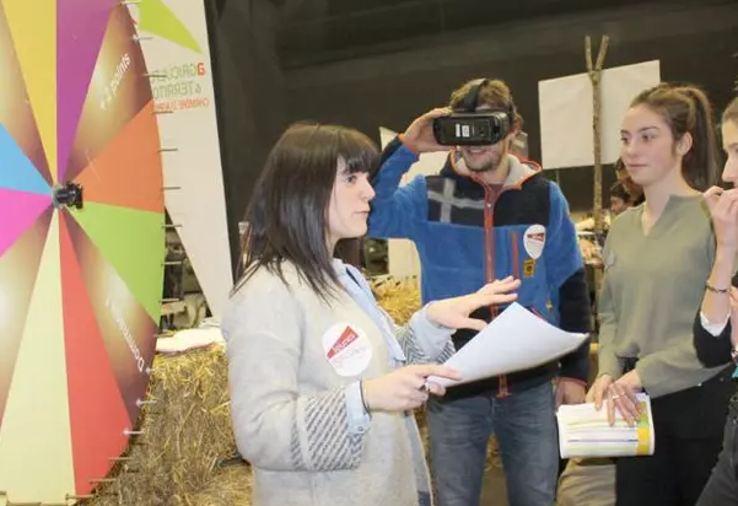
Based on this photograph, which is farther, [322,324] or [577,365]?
[577,365]

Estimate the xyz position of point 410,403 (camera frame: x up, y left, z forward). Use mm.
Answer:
(-234, -65, 1206)

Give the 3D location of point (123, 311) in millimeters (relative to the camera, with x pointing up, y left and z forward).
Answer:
(-104, 439, 1410)

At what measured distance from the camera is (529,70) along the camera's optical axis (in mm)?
6010

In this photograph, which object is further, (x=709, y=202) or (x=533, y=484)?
(x=533, y=484)

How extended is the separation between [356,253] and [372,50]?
5136 mm

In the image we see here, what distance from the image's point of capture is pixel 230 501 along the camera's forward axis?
2.63m

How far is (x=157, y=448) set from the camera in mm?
2569

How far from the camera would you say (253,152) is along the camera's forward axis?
22.6 feet

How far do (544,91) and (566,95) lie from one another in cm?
18

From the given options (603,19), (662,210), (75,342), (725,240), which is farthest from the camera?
(603,19)

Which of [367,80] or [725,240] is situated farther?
[367,80]

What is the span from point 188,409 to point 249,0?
4.93 metres

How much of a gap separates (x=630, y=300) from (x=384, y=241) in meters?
4.50

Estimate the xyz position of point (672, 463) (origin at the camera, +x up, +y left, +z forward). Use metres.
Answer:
(-0.54, -0.78, 1.96)

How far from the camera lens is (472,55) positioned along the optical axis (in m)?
6.18

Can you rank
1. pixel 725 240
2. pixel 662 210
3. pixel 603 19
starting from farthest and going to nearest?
pixel 603 19 > pixel 662 210 > pixel 725 240

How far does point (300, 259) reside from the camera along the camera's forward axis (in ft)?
4.44

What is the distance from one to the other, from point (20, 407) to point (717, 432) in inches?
61.8

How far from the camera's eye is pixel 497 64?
611cm

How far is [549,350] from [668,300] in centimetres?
75

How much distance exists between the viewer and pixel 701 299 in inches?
76.0

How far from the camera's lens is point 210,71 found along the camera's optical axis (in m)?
3.27
